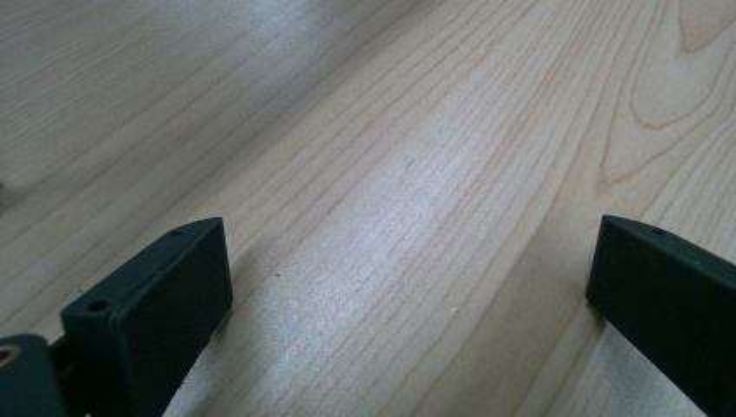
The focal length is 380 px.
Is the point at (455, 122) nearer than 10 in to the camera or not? yes
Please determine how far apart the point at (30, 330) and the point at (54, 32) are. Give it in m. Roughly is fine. roughly 0.13 m
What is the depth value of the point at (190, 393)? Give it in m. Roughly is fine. Somewhere near 0.09 m.
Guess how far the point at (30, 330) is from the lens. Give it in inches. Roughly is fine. Depth: 4 in.
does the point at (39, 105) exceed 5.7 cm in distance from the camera yes
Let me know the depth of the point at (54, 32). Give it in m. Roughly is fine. 0.16 m, roughly.
